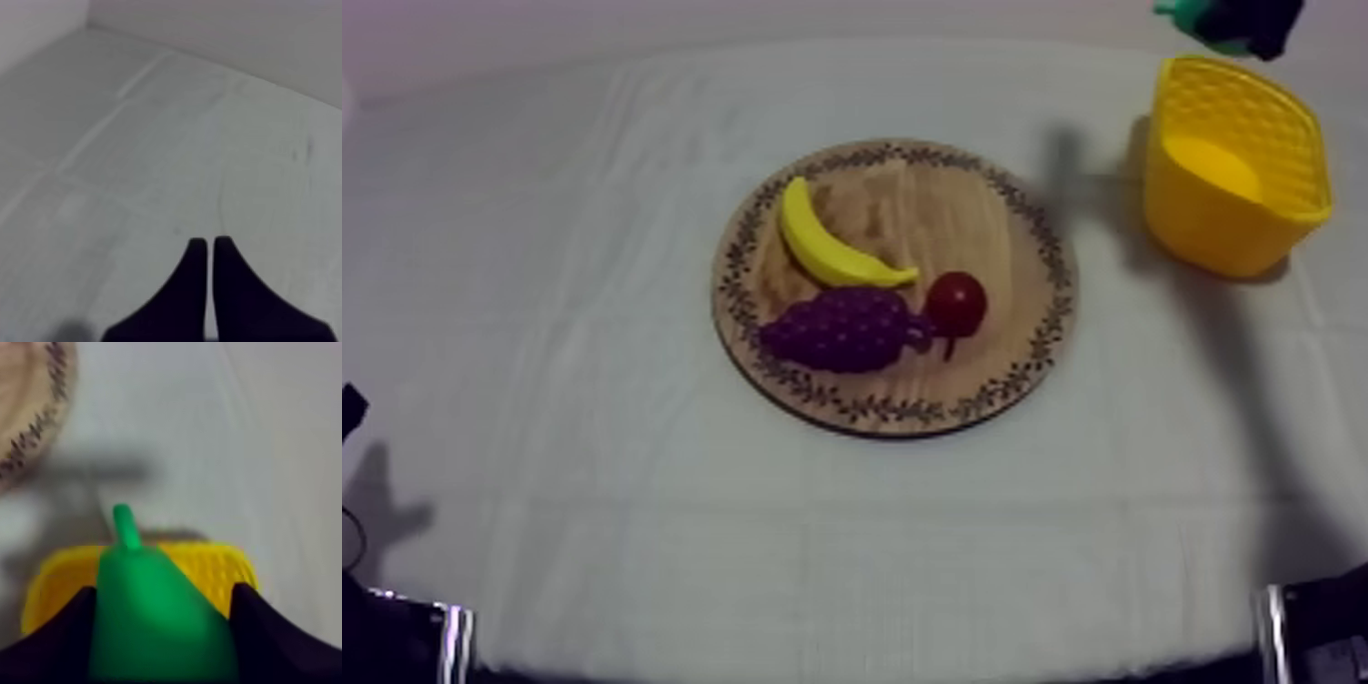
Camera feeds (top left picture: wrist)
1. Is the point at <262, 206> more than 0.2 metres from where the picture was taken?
yes
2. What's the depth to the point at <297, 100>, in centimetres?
approximately 61.4 centimetres
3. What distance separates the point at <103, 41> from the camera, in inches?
approximately 26.0 inches
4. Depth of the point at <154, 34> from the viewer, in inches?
approximately 27.0 inches
